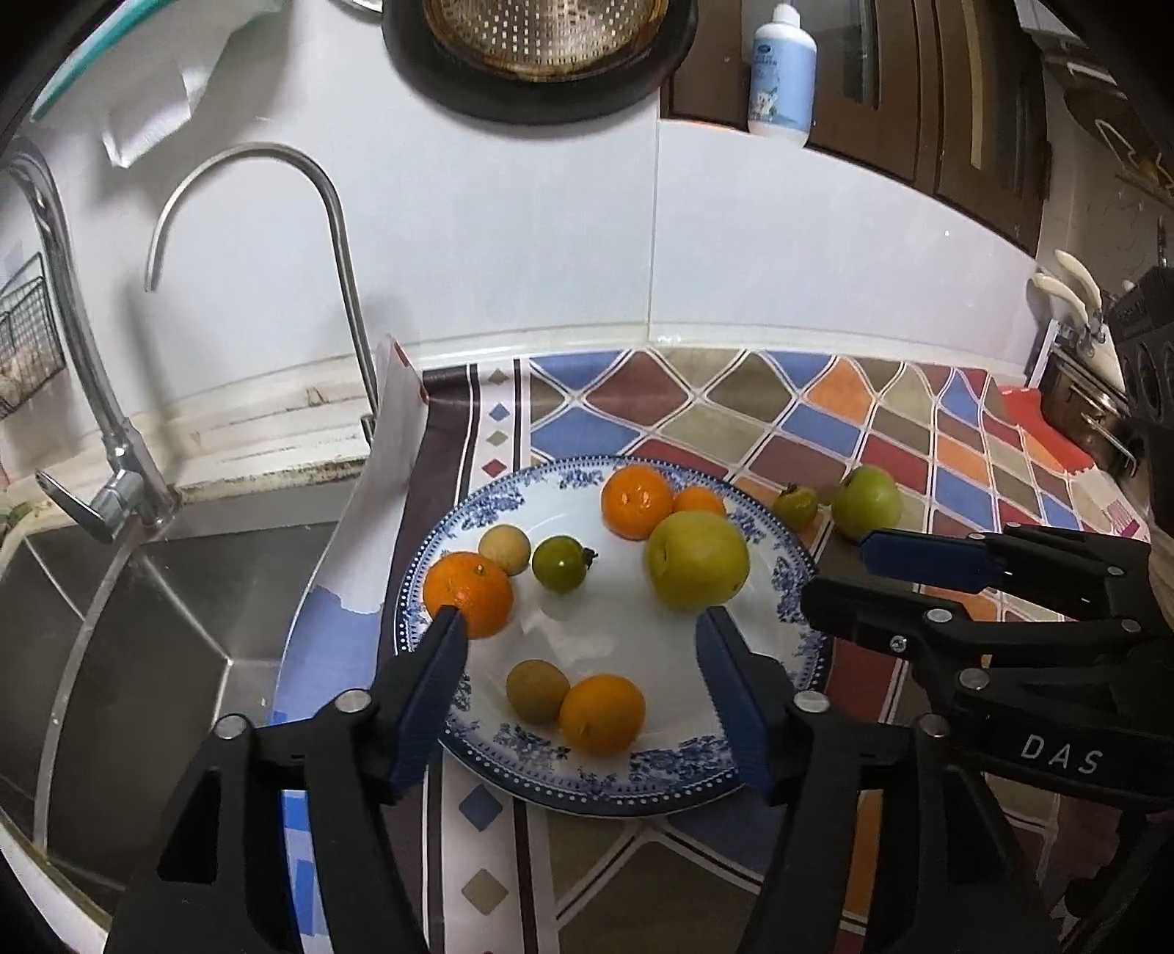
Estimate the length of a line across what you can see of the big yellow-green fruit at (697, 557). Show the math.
Real size ≈ 5.0 cm
Opposite edges: (647, 573), (746, 543)
Size in the image = √((746 − 647)² + (573 − 543)²) = 103 px
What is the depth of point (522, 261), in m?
0.328
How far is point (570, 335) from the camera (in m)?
0.378
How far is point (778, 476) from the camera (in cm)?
31.1
